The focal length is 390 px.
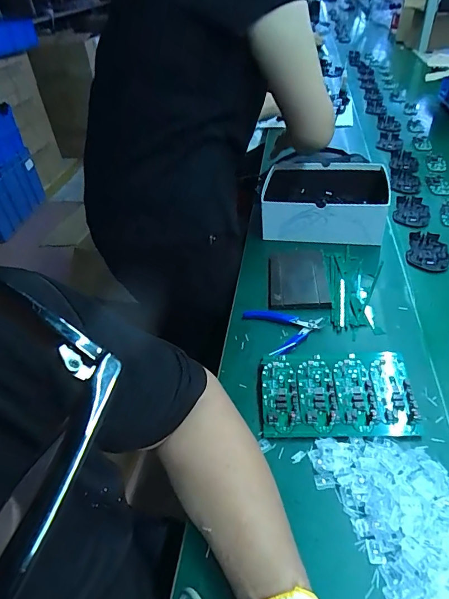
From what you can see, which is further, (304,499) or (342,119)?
(342,119)

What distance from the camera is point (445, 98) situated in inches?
52.19

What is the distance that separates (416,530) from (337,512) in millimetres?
75

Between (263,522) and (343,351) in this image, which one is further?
(343,351)

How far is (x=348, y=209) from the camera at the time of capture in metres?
0.699

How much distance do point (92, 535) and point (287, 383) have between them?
29.3cm

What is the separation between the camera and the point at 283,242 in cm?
77.3

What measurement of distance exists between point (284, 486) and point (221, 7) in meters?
0.599

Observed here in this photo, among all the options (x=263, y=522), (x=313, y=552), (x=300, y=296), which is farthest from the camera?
(x=300, y=296)

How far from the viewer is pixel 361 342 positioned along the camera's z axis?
0.573 meters

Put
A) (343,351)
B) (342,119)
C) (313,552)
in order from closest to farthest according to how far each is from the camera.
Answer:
1. (313,552)
2. (343,351)
3. (342,119)

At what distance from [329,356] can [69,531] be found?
38.3cm

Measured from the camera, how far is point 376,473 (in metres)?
0.426

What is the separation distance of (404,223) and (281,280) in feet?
1.113

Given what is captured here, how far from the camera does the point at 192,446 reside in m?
0.383

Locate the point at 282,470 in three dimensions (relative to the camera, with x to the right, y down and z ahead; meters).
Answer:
(0.068, 0.199, 0.452)

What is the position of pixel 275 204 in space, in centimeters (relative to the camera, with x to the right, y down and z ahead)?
(9.4, -17.7, 72.3)

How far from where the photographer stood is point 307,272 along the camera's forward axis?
0.678 metres

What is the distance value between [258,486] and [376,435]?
176mm

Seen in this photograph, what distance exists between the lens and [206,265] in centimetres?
69.6

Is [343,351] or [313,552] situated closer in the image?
[313,552]

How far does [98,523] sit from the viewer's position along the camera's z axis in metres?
0.296

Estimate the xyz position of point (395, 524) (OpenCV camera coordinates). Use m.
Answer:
(0.169, 0.223, 0.385)
